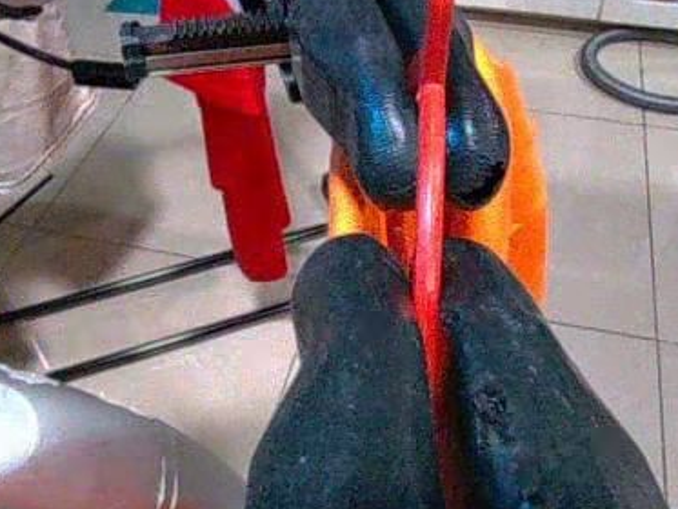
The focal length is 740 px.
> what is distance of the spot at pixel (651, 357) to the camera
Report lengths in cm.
106.8 centimeters.
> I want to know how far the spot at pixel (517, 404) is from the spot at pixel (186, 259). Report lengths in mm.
1207 millimeters.
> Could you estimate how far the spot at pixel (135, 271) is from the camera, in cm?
122.5 centimeters.
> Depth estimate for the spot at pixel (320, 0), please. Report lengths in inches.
5.3 inches.
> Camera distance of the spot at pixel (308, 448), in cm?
6.2 centimeters.
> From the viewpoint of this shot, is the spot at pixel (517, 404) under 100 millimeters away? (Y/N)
Y.
